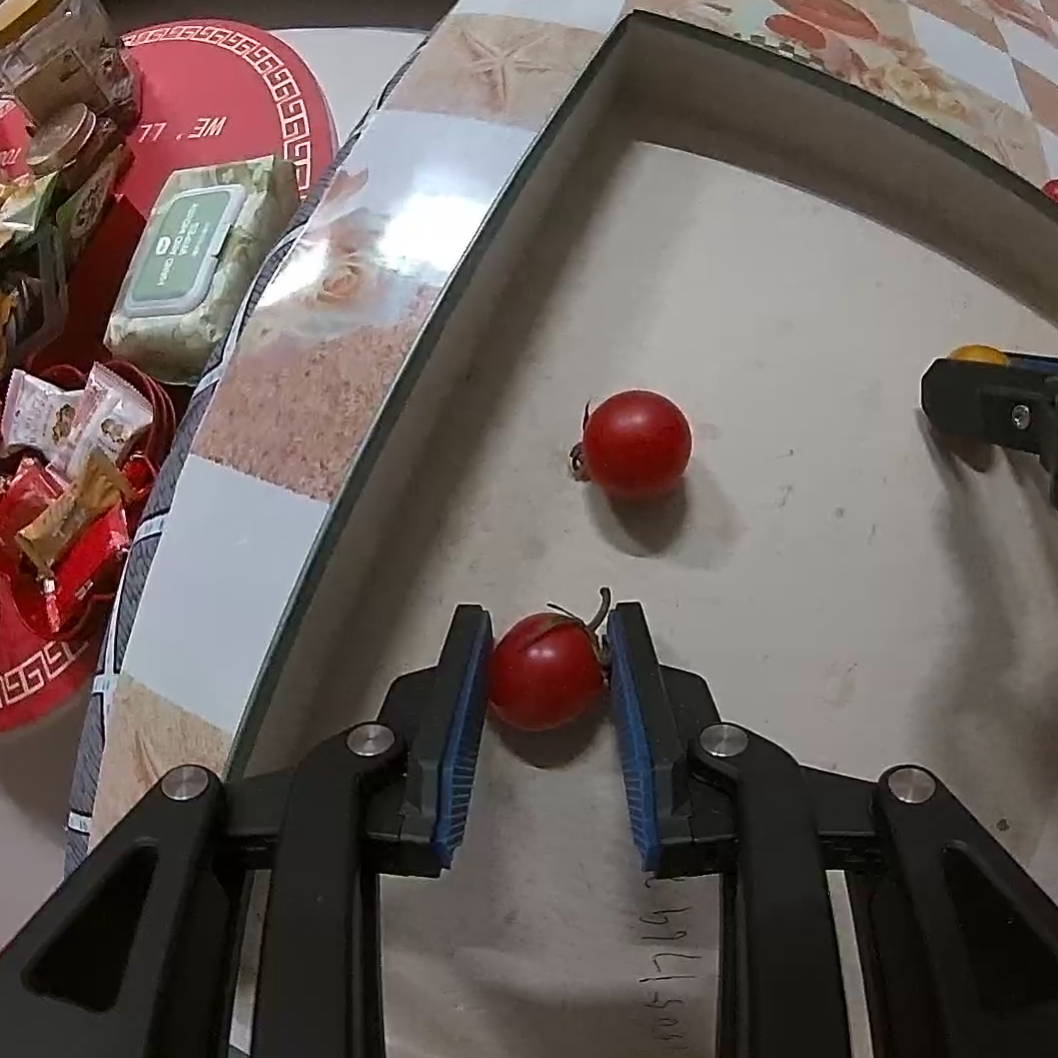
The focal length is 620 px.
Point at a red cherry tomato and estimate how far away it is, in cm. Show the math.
Location: (636, 445)
Edges: (617, 498), (652, 392)
Apparent size = √((652 − 617)² + (498 − 392)²) = 112 px
True size ≈ 2.2 cm
Distance = focal length × true size ÷ apparent size = 620 × 2.2 ÷ 112 = 12.2 cm
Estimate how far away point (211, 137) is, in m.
0.42
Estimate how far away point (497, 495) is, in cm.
13.7
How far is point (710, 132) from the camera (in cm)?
17.2
